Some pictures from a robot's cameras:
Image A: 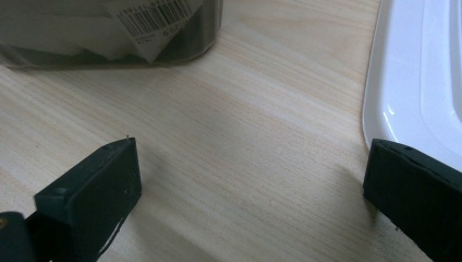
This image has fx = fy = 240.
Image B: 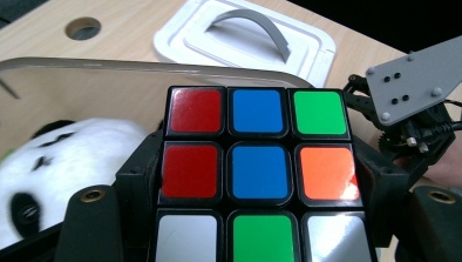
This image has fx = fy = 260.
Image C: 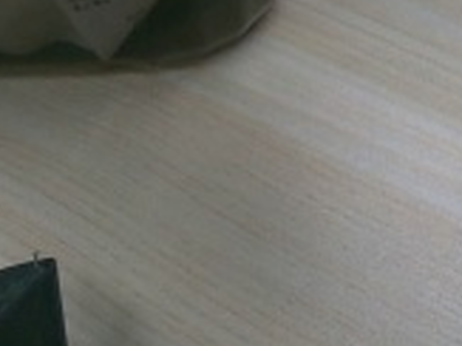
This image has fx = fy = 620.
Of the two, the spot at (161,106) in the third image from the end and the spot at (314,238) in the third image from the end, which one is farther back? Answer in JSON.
{"value": "spot at (161,106) in the third image from the end"}
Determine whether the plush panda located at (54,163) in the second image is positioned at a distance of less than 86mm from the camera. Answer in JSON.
{"value": false}
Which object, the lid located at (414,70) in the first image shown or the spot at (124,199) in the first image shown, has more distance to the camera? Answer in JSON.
{"value": "lid located at (414,70) in the first image shown"}
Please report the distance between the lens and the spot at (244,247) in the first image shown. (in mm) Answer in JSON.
{"value_mm": 87}
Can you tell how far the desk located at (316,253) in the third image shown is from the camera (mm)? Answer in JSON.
{"value_mm": 106}
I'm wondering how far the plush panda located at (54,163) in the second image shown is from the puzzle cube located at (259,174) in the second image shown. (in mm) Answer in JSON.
{"value_mm": 125}
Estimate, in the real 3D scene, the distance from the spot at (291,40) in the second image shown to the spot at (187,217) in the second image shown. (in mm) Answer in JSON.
{"value_mm": 367}
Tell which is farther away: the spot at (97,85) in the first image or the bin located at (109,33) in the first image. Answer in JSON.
{"value": "spot at (97,85) in the first image"}
